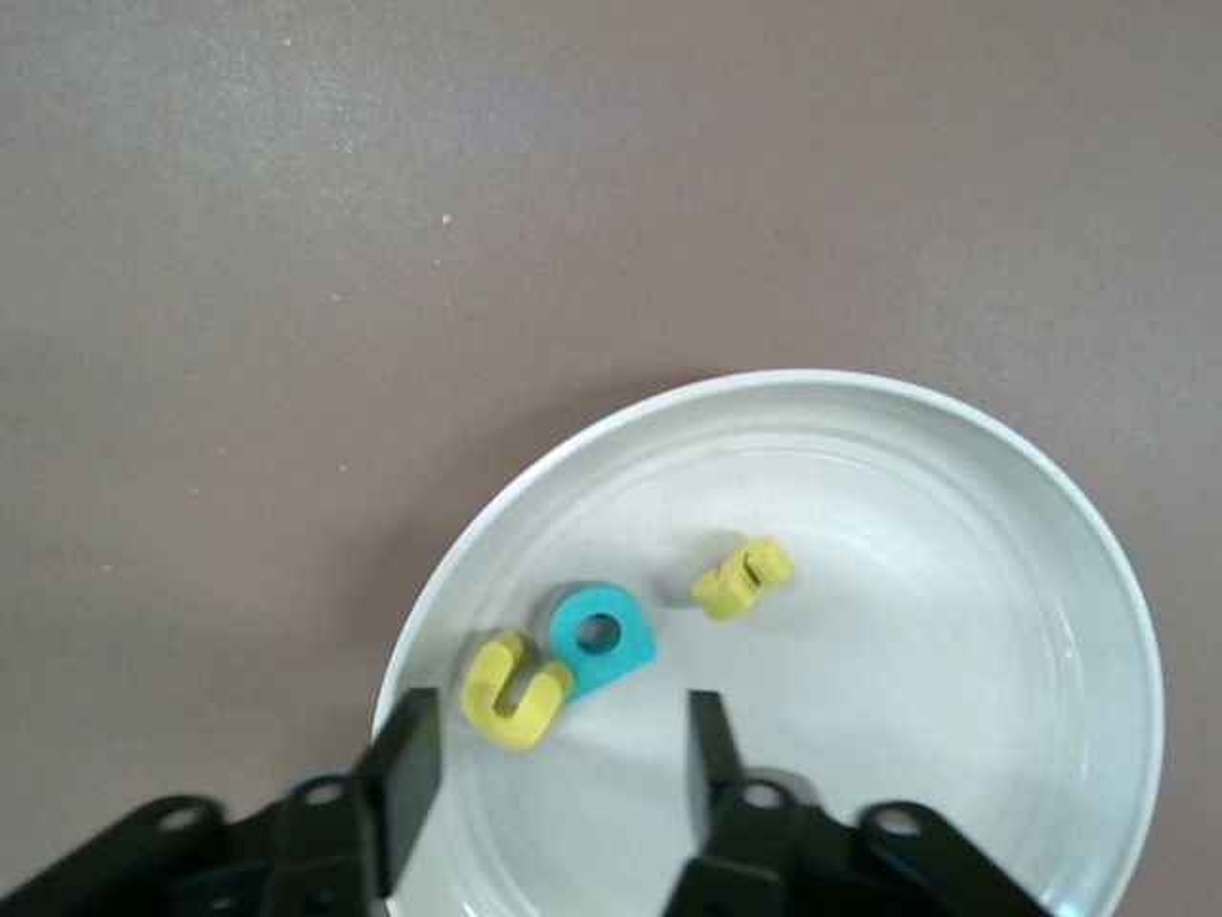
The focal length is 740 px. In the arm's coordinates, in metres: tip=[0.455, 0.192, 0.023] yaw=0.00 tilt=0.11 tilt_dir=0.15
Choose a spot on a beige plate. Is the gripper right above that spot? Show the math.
Beige plate: at (917, 671)
Going straight down, the gripper lands at: (563, 698)
Gap right in the picture ≈ 0.100 m
Gap up in the picture ≈ -0.004 m
Picture right, in the arm's axes = (cos(yaw), sin(yaw)) = (cos(0.00), sin(0.00)) = (1.000, 0.000)
Picture up, in the arm's axes = (-sin(yaw), cos(yaw)) = (0.000, 1.000)
Move = gap right × picture right + gap up × picture up = 0.100 × (1.000, 0.000) + (-0.004) × (0.000, 1.000) = (0.100, -0.004) m
New position = tip + move = (0.455, 0.192) + (0.100, -0.004) = (0.555, 0.188) m
Distance to move = √(0.100² + (-0.004)²) = 0.100 m
Lined up (within 0.02 m)? 0.100 ≥ 0.02, so no
